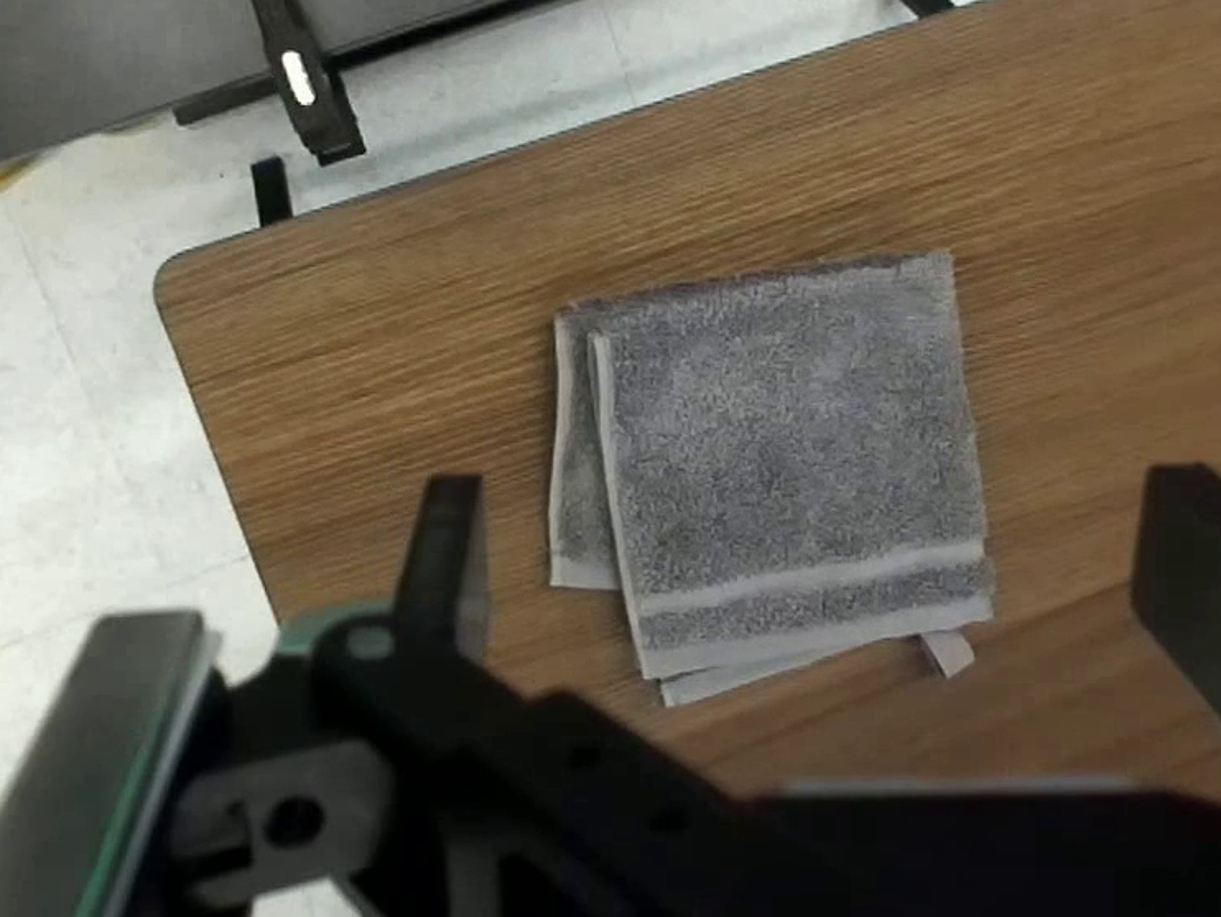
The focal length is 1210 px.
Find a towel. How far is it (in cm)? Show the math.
Location: (787, 465)
Edge pixels: (552, 512), (976, 452)
Size in the image = √((976 - 552)² + (512 - 452)²) = 428 px
Actual size ≈ 20.5 cm
Distance = focal length × actual size / size in the image = 1210 × 20.5 / 428 = 58.0 cm
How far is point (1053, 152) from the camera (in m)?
0.570
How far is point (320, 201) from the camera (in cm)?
119.5
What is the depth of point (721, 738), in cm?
59.4
